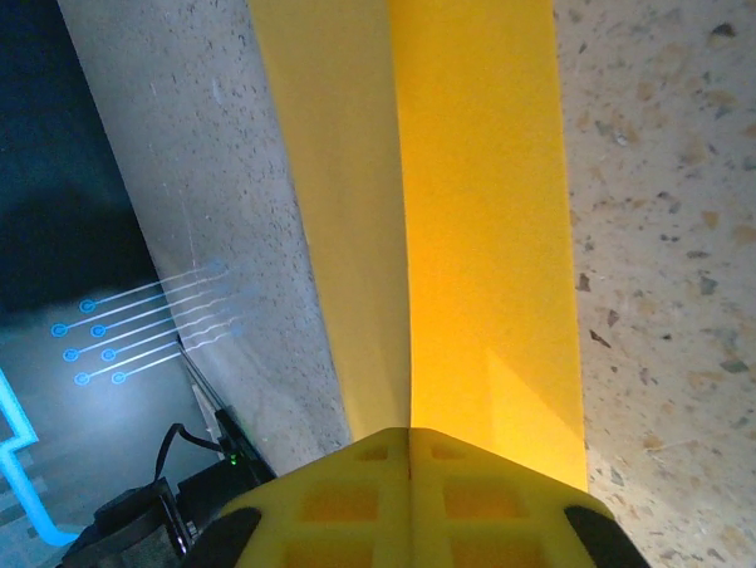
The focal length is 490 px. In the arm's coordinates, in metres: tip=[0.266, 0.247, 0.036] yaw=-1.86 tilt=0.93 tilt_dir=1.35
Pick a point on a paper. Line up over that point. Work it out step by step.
Paper: at (477, 216)
Spot straight below the gripper: (507, 394)
Offset right in the image ≈ -0.012 m
Offset up in the image ≈ 0.037 m
Image right, in the arm's axes = (cos(yaw), sin(yaw)) = (cos(-1.86), sin(-1.86)) = (-0.285, -0.958)
Image up, in the arm's axes = (-sin(yaw), cos(yaw)) = (0.958, -0.285)
Move = offset right × image right + offset up × image up = -0.012 × (-0.285, -0.958) + 0.037 × (0.958, -0.285) = (0.039, 0.001) m
Goal = tip + move = (0.266, 0.247) + (0.039, 0.001) = (0.305, 0.248) m
Distance to move = √(0.039² + 0.001²) = 0.039 m
Lined up before moving (within 0.02 m)? 0.039 ≥ 0.02, so no
